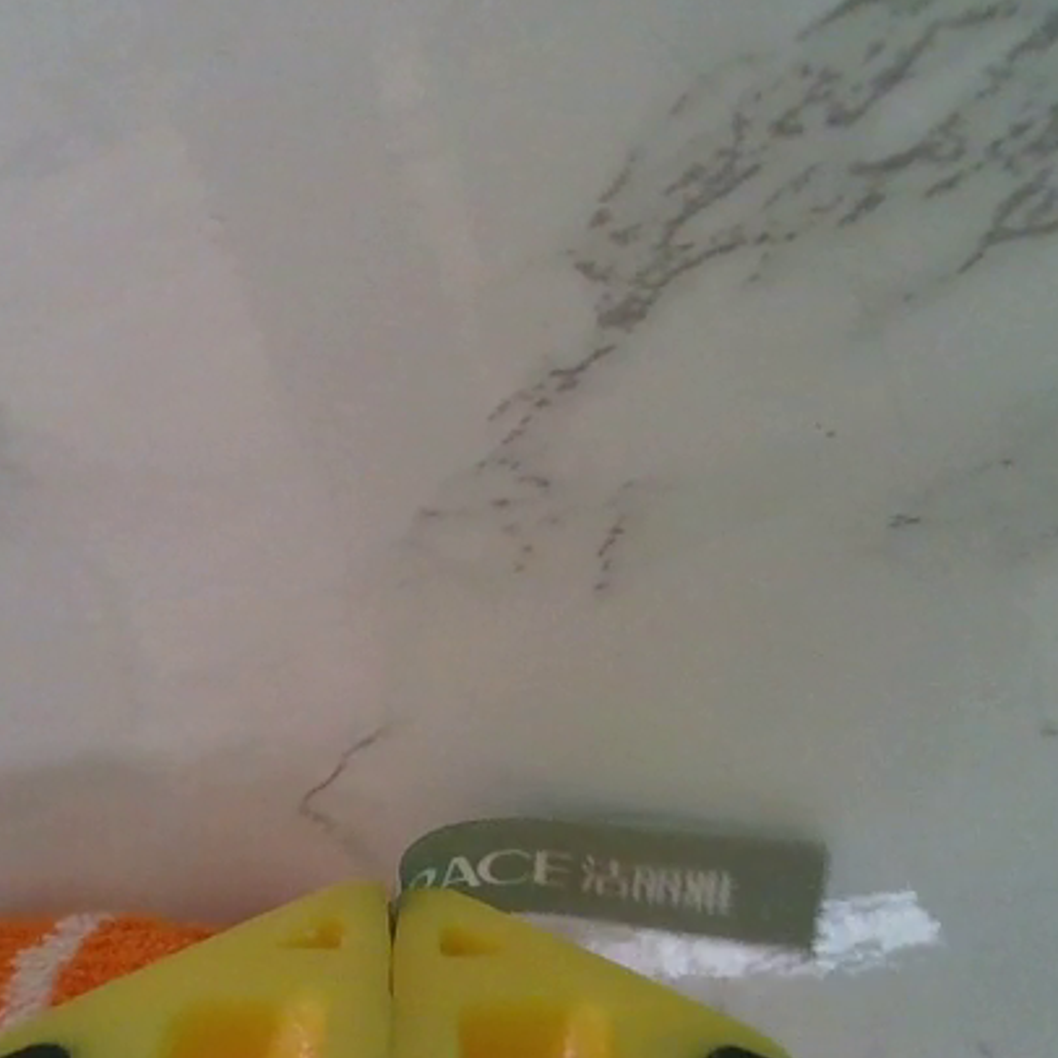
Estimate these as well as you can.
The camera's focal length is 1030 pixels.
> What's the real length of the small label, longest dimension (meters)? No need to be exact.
0.04 m
